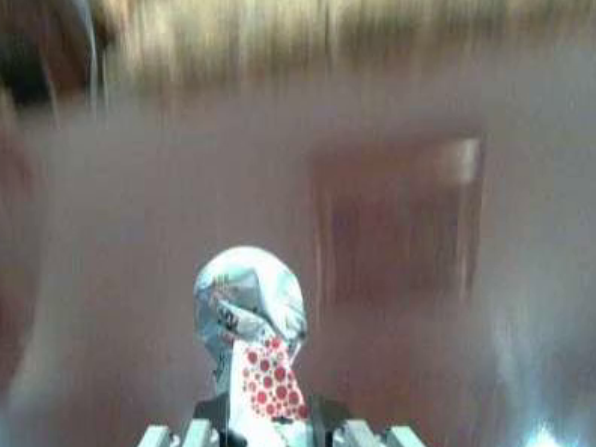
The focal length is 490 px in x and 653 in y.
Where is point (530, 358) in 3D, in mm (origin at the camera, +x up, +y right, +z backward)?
(-73, 163, -361)

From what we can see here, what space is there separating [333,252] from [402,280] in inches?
2.72

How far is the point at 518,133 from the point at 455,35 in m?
0.57

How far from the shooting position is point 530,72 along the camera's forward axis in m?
0.67

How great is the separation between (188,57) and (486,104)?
717mm

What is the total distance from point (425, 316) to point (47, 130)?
645 mm

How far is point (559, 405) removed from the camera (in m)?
0.33

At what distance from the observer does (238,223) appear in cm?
51.5

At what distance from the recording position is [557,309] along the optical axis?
0.39 metres

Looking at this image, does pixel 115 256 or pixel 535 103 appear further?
pixel 535 103

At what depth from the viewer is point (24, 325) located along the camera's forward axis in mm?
438

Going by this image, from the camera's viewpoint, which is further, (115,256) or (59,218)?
(59,218)

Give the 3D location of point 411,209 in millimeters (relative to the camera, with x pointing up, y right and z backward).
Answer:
(9, 110, -498)

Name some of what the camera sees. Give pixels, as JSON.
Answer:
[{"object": "crushed can", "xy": [250, 325]}]

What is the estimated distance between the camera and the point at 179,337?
1.339 ft

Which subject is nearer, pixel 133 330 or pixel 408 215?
pixel 133 330

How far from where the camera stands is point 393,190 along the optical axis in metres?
0.53

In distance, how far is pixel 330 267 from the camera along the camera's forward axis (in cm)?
45.3
